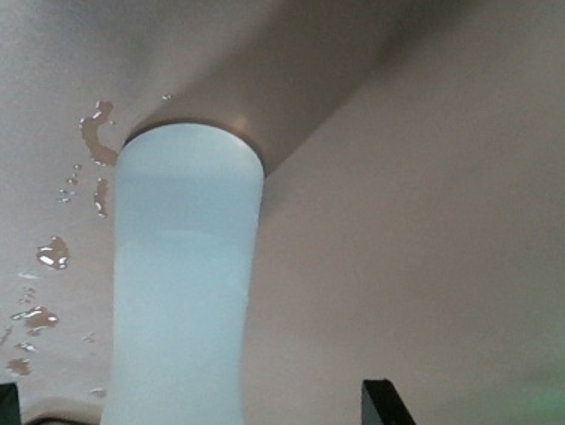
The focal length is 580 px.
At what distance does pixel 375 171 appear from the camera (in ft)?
0.950

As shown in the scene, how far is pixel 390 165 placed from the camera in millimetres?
287

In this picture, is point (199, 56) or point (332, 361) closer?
point (199, 56)

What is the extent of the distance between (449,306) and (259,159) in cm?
21.2

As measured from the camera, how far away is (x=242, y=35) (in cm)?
21.7

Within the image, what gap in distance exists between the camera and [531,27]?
8.68 inches

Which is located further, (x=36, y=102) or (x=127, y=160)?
(x=127, y=160)

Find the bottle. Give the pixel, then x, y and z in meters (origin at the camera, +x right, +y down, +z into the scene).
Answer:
[180, 326], at (-0.038, 0.041, 0.211)

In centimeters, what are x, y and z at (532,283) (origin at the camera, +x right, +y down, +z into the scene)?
(16.3, 4.6, 39.6)

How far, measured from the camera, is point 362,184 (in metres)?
0.299

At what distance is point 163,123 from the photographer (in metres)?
0.254

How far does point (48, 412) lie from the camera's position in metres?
0.626

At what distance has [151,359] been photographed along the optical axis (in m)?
0.205

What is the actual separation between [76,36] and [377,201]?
0.567 feet

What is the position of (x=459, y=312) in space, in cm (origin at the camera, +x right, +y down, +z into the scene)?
(12.5, 7.0, 42.9)

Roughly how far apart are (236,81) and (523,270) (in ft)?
0.787

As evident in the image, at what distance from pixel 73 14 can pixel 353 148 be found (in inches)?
5.42

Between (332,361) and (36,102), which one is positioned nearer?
(36,102)
